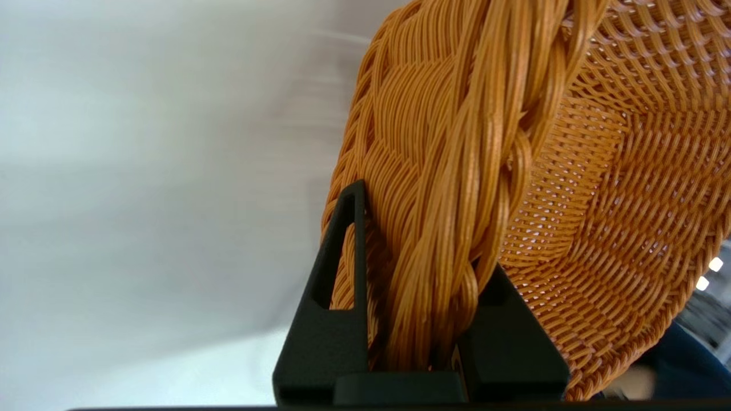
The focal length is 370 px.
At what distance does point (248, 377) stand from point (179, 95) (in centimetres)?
18.3

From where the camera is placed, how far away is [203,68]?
14.8cm

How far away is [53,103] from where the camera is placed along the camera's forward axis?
128 mm

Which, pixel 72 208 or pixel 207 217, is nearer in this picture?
pixel 72 208

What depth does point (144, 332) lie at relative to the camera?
18.7cm

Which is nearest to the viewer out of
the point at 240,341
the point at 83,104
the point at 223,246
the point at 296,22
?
the point at 83,104

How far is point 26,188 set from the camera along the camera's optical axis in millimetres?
135

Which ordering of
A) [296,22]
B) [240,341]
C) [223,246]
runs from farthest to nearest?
[240,341] → [223,246] → [296,22]

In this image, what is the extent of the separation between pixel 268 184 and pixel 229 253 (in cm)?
4.3

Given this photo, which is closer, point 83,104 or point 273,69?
point 83,104

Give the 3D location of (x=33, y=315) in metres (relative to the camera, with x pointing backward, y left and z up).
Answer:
(-0.156, 0.144, -0.045)

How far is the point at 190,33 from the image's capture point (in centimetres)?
14.0

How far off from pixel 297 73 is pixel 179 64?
0.049 m

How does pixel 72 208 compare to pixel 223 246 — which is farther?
pixel 223 246

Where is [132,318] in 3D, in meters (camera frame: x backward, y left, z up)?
(-0.180, 0.118, -0.053)

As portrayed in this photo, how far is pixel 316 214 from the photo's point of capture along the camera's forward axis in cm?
21.0

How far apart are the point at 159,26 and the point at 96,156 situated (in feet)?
0.182

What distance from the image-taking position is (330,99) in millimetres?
184

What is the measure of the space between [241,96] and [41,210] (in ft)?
0.291

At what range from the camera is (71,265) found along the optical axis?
155mm

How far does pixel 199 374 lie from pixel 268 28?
0.195 metres

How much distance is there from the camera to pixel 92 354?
0.178 m

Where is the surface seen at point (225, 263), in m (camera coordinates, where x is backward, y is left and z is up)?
(-0.194, 0.077, -0.028)
